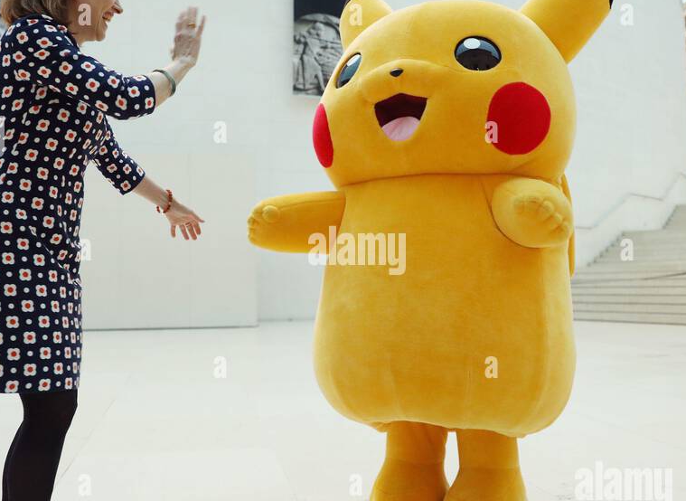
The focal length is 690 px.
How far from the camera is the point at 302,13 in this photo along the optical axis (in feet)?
40.8

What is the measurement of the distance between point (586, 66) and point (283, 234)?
48.1 feet

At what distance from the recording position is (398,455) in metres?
2.22

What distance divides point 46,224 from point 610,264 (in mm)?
13274

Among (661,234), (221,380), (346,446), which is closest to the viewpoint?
(346,446)

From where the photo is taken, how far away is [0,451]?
10.5 feet

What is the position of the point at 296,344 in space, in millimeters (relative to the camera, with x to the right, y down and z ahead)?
(-540, 1106, 8068)

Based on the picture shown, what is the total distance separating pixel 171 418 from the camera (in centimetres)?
393

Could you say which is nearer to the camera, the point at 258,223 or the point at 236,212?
the point at 258,223

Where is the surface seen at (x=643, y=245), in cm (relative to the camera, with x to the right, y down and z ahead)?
(619, -9, 1409)

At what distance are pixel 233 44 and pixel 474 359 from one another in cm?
1149

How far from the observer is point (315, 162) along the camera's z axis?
41.4ft

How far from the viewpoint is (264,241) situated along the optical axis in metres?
2.15

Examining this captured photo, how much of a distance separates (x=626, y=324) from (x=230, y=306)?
6009 mm

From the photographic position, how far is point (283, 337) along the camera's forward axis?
8.90m

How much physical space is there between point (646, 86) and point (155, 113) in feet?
38.0

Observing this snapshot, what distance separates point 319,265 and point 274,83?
3347 millimetres

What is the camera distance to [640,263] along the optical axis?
41.3 ft

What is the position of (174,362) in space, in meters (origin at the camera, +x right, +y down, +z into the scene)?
(-1.55, 1.04, 6.36)

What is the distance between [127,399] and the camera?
4.52 meters

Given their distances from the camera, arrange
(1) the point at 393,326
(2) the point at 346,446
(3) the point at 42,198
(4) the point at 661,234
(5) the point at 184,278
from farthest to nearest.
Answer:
1. (4) the point at 661,234
2. (5) the point at 184,278
3. (2) the point at 346,446
4. (1) the point at 393,326
5. (3) the point at 42,198

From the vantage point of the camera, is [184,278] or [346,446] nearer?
[346,446]

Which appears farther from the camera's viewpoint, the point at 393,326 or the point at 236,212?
the point at 236,212
